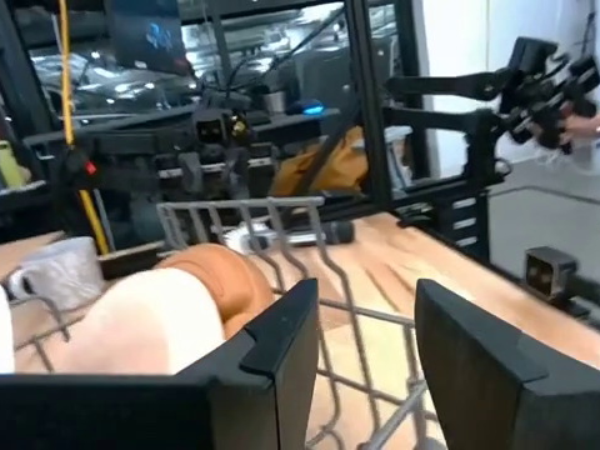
The surface at [68, 159] has a depth from the camera of 778 millimetres.
Seen from the camera, the surface at [354, 264] lies at a depth of 592 millimetres.
From where the picture was taken, the surface at [329, 310] is about 486 millimetres away.
Comparing the surface at [353, 26] and the surface at [351, 211], the smaller distance from the camera belongs to the surface at [353, 26].
The camera is separated from the surface at [384, 209] by 801 millimetres.
The distance between the lens and the surface at [403, 214] is 766 millimetres.
The surface at [329, 310] and the surface at [353, 26] are 492 millimetres apart.
